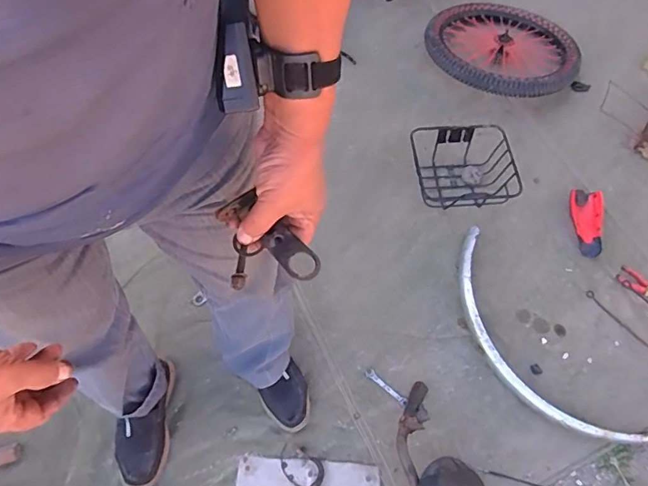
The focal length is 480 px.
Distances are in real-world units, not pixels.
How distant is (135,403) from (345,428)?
1.417 ft

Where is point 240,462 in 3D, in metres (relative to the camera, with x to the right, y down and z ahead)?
(-0.174, 0.459, 1.012)

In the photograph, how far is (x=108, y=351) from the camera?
0.776m

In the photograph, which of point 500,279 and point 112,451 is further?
point 500,279

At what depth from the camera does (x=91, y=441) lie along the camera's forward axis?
103.6 centimetres

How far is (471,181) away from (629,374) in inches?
23.88

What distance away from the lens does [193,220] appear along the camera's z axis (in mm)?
583

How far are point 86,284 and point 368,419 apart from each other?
670 mm

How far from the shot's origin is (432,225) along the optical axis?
129.8cm

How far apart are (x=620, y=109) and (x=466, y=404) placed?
3.190ft

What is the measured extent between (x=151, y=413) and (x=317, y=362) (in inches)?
14.26

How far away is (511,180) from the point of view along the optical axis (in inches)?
49.12

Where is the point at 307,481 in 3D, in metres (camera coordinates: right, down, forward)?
(-0.033, 0.489, 0.985)

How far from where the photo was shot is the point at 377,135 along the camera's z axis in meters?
1.454

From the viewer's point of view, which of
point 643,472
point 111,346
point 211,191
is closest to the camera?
point 211,191

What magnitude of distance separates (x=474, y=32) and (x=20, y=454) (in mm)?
1712

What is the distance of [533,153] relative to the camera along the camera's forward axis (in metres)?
1.388

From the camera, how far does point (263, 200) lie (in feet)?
1.461

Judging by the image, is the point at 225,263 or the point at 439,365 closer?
the point at 225,263

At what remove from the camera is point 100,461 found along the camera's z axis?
101.7 centimetres

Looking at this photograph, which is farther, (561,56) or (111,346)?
(561,56)

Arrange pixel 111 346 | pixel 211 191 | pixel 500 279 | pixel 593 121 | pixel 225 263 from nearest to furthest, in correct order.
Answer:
1. pixel 211 191
2. pixel 225 263
3. pixel 111 346
4. pixel 500 279
5. pixel 593 121

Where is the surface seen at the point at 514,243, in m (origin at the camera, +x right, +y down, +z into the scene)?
(0.493, 0.001, 1.224)
